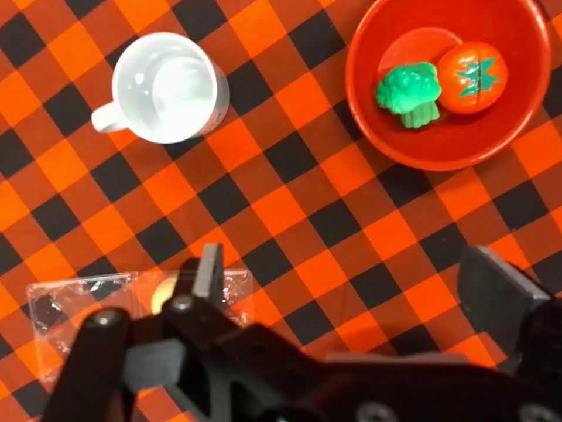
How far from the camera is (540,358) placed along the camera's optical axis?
92 millimetres

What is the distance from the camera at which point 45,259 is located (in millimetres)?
450

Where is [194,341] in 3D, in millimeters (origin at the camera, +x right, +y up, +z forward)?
(-20, -31, 100)

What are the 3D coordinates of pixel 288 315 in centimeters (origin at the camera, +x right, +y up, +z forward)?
(0.7, -11.1, 45.8)

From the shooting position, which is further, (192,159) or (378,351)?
(378,351)

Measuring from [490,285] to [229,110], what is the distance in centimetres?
32.3

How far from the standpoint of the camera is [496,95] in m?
0.38

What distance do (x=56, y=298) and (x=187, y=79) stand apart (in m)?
0.28

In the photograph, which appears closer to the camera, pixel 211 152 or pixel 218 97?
pixel 218 97

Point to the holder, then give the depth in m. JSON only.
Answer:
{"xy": [59, 305], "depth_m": 0.458}

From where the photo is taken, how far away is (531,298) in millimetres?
128

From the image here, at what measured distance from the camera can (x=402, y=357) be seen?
0.46 meters

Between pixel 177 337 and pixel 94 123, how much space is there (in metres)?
0.31

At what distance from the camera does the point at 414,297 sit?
1.484 feet

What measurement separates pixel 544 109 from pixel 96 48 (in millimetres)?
431

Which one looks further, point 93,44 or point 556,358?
point 93,44

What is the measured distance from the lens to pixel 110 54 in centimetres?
41.0

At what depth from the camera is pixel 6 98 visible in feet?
1.37
